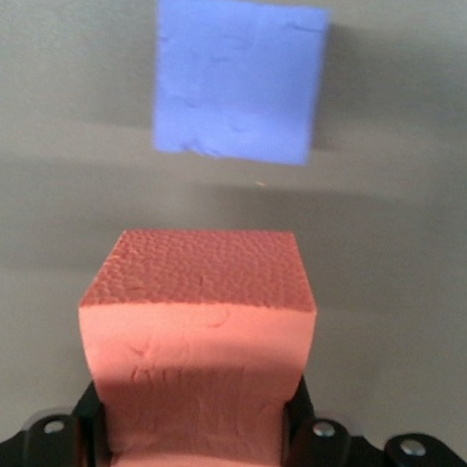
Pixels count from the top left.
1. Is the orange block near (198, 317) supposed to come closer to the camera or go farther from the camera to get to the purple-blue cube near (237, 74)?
Farther
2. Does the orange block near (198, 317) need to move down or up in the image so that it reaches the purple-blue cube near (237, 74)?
Up
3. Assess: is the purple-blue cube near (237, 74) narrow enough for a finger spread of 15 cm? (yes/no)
Yes
